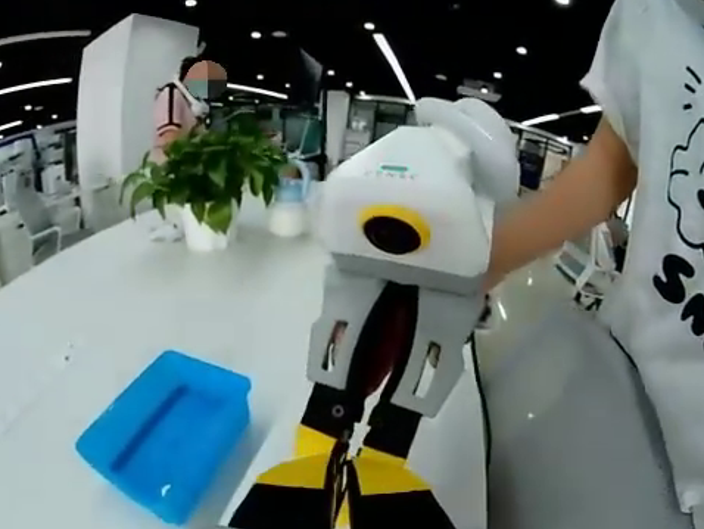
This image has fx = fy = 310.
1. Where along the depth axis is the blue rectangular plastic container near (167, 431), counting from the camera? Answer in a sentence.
It's 0.26 m away.
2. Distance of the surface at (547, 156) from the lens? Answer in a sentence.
Its depth is about 4.90 m.
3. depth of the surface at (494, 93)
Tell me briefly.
Looks like 4.60 m.
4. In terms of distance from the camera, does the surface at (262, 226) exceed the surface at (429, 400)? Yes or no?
yes
